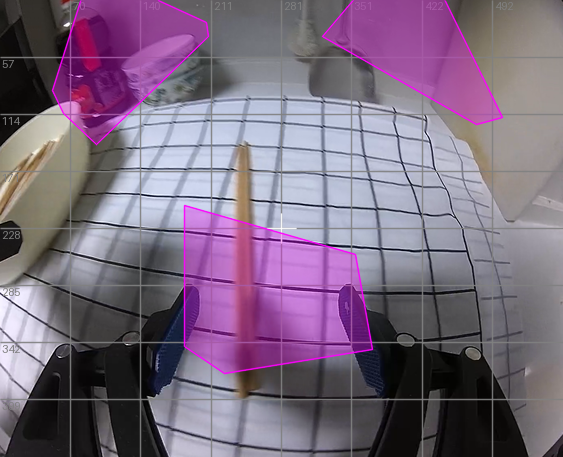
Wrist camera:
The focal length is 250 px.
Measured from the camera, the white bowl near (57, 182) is seventeen centimetres away.
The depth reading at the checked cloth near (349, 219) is twenty-one centimetres.
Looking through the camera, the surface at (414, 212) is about twenty-one centimetres away.
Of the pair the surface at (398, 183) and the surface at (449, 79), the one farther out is the surface at (449, 79).
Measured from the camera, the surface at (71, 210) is twenty-one centimetres away.
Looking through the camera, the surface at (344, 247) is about twenty centimetres away.
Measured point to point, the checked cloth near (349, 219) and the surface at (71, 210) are thirty centimetres apart.
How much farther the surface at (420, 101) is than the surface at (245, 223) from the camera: sixteen centimetres.
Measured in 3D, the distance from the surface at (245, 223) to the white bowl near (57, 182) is twenty centimetres.
